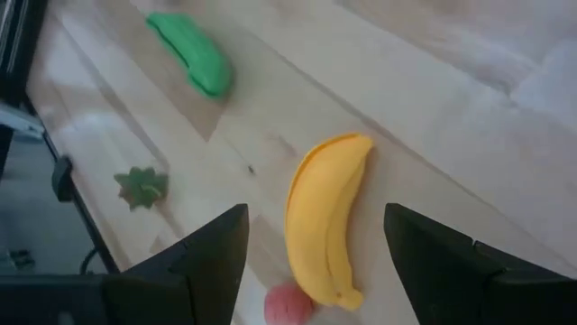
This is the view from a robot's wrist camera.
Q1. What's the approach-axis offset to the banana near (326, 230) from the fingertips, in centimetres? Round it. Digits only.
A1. 3

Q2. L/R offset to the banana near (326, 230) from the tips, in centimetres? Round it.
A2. right 1

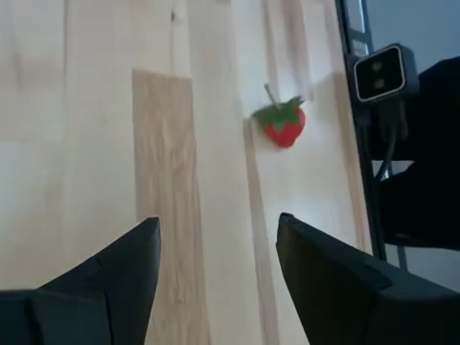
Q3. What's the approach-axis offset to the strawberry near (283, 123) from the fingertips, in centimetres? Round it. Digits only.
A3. 14

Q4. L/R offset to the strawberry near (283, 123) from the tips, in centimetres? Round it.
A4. right 6

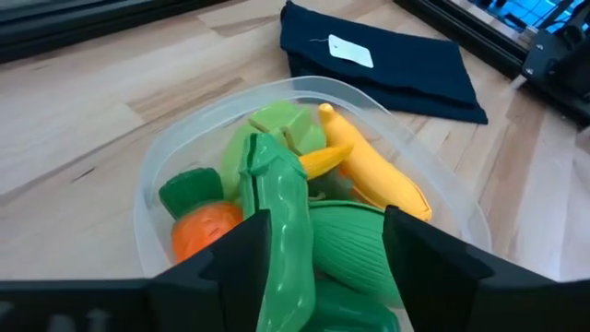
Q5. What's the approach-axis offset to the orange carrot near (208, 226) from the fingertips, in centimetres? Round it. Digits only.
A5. 2

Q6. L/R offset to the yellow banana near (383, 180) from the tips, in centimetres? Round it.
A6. right 4

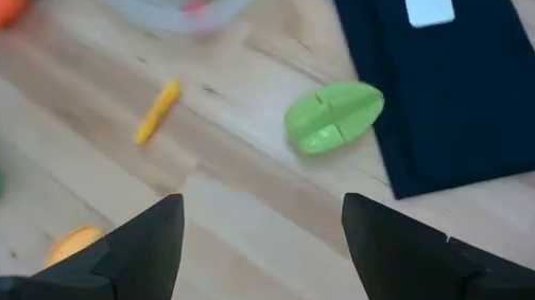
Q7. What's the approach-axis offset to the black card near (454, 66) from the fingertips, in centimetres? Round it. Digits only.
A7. 18

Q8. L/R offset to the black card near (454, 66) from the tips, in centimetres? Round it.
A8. right 17

